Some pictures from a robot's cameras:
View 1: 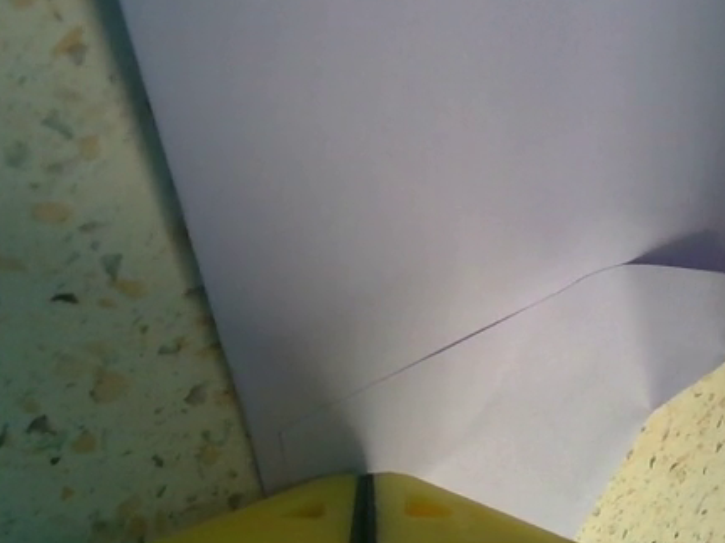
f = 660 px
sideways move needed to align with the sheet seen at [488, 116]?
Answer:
1.6 centimetres to the right
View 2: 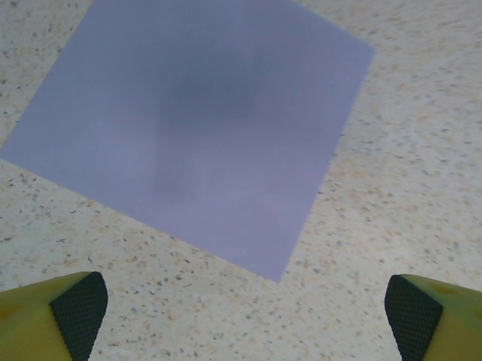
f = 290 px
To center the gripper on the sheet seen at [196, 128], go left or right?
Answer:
left
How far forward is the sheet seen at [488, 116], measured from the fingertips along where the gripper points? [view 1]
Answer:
about 1.6 centimetres
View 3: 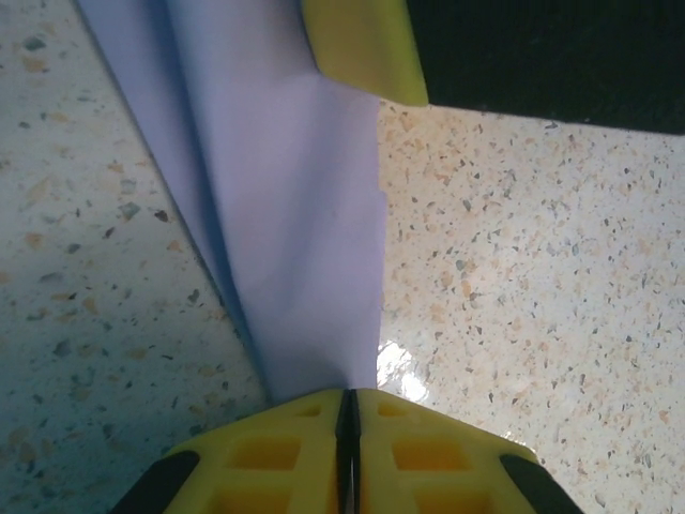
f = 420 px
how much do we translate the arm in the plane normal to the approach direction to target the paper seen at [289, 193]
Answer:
1.3 centimetres to the left, 4.4 centimetres up
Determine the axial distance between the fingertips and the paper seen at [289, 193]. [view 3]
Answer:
about 1.9 centimetres
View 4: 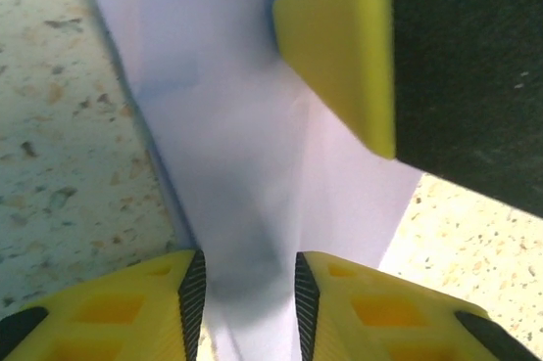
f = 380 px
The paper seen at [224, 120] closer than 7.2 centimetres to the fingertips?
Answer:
yep
